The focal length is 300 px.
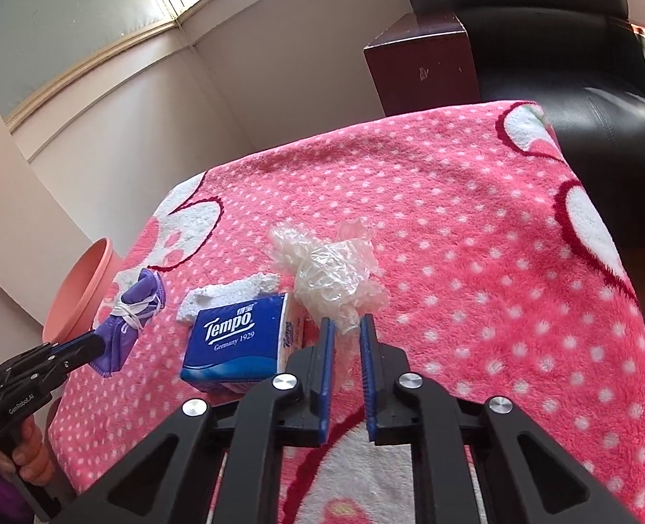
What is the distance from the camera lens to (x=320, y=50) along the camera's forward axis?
3.303 feet

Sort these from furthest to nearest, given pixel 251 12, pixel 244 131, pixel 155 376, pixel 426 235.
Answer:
pixel 244 131
pixel 251 12
pixel 155 376
pixel 426 235

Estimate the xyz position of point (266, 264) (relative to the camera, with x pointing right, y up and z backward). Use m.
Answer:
(-0.045, -0.002, -0.233)

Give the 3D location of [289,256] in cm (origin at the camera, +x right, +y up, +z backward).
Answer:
(-1.8, 0.3, -16.6)

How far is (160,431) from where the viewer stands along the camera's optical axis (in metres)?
0.059

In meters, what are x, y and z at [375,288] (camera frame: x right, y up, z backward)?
(0.026, -0.013, -0.141)

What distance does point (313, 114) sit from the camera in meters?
1.293

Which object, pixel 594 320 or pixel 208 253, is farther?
pixel 208 253

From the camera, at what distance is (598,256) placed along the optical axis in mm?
104

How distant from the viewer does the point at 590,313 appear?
9.7 centimetres

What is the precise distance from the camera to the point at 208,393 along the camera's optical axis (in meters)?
0.170

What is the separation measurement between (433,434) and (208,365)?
5.33 inches

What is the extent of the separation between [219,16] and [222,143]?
652 mm

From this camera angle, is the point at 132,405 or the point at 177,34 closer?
the point at 132,405

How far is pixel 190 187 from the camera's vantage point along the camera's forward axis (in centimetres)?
39.7

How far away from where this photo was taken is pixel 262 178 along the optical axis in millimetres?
328

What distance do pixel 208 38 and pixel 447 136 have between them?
1402 millimetres

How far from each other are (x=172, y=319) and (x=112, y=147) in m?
1.006

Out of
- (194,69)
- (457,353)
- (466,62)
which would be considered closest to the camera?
(457,353)

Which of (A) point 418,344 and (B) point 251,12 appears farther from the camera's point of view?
(B) point 251,12

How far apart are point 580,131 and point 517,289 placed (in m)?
0.501

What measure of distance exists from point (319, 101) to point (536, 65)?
0.952 m

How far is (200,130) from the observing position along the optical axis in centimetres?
121.1
